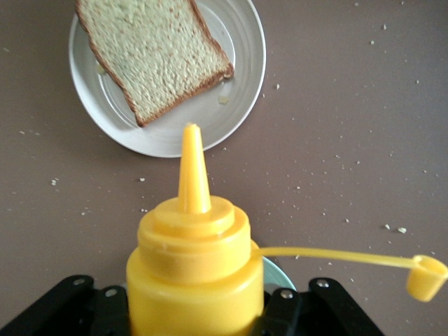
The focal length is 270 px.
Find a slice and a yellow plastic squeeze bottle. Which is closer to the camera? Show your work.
Slice: pixel (155, 45), depth ≈ 26.4 cm
Yellow plastic squeeze bottle: pixel (194, 272), depth ≈ 8.4 cm
Comparison: 8.4 < 26.4
Closer: yellow plastic squeeze bottle
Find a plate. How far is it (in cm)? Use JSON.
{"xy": [232, 20], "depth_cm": 27.3}
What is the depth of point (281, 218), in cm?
31.3
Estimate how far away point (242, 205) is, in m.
0.314
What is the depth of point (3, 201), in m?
0.327
